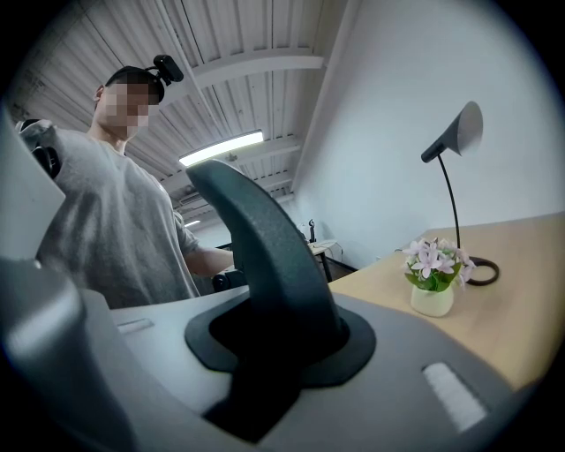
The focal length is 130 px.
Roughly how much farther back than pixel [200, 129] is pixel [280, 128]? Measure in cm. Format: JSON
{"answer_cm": 59}
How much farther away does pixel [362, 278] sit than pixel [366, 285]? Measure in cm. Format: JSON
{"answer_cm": 8}
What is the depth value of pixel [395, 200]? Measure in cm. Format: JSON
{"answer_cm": 101}
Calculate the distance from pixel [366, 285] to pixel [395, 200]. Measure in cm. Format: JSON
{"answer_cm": 97}
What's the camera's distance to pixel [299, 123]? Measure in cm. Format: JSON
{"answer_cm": 207}
